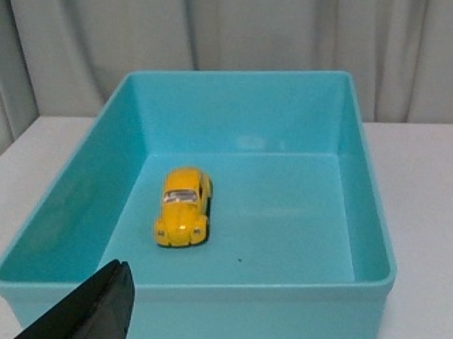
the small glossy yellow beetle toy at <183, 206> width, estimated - 43 millimeters.
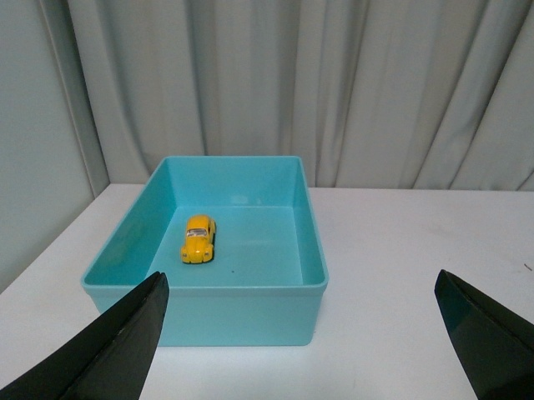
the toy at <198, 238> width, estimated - 42 millimeters.
